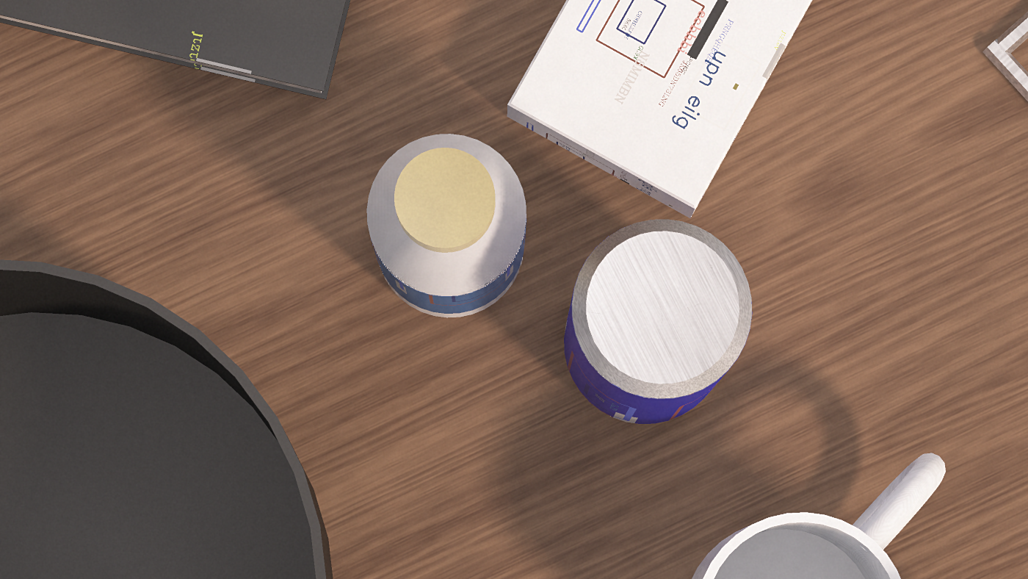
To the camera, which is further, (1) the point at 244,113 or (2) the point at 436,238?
(1) the point at 244,113

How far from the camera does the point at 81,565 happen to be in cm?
117.1

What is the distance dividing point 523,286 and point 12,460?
17.7 centimetres

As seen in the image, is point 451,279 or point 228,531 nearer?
point 451,279

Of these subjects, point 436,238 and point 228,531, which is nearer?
point 436,238

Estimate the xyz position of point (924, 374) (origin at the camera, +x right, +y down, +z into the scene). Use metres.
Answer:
(0.135, 0.028, 1.182)

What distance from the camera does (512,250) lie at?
3.597 feet

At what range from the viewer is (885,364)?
118.2 cm

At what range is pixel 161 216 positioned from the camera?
118.6 cm

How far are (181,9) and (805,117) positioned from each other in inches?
8.25

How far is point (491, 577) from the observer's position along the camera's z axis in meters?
1.175

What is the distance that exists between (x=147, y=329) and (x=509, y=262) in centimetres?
13.1

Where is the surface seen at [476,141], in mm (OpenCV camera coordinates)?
(-11, -45, 1100)

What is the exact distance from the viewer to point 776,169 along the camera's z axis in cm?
118.9

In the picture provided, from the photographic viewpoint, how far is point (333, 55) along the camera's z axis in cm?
119.1

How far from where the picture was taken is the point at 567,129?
1161 mm

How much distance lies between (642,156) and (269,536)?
17.4cm

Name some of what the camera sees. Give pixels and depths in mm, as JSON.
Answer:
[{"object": "bottle", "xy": [448, 224], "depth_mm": 1061}, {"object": "mug", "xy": [827, 536], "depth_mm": 1156}]
